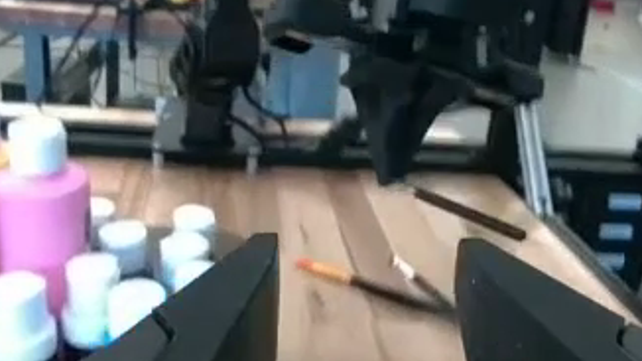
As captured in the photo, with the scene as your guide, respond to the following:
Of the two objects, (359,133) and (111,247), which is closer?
(111,247)

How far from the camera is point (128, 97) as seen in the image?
2962mm

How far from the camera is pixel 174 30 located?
1.709 meters

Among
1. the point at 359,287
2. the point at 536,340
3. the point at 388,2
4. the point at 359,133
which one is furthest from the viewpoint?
the point at 359,133

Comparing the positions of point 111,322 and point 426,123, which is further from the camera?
point 426,123

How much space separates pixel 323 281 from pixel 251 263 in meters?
0.449

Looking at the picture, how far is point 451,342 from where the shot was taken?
47.3 cm

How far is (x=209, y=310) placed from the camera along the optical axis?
77 mm

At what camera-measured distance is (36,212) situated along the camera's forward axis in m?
0.317

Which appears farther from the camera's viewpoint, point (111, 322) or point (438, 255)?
point (438, 255)

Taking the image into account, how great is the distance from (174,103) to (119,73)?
2.277 meters

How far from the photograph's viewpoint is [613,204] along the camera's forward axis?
0.823m

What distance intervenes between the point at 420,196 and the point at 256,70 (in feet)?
0.759

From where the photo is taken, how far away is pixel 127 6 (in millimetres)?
1700

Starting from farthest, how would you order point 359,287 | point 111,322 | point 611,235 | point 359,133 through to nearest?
point 611,235, point 359,133, point 359,287, point 111,322

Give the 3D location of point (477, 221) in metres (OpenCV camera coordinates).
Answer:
(0.164, 0.043, 0.674)

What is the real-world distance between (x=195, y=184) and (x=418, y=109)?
35.3 cm

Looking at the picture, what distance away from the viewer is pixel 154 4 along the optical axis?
5.718 ft

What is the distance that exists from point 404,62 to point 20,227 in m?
0.236

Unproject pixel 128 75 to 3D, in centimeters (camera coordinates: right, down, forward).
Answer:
(-91.5, -49.8, 301.0)

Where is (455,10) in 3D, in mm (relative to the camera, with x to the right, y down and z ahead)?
(74, -93, 349)

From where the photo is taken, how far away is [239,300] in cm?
8.0
